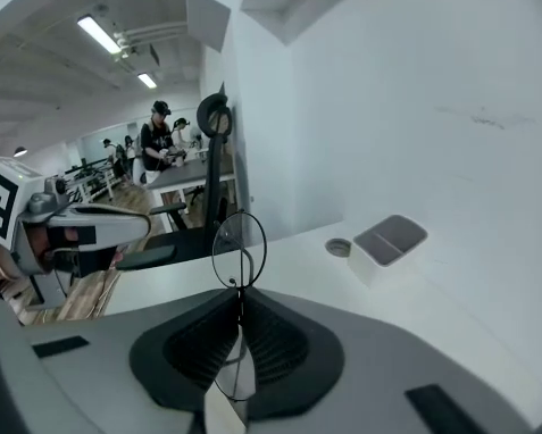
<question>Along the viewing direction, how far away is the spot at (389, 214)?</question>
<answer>13.5 inches</answer>
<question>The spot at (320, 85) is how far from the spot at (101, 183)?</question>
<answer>198.1 inches</answer>
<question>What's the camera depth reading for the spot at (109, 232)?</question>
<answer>4.8 inches</answer>
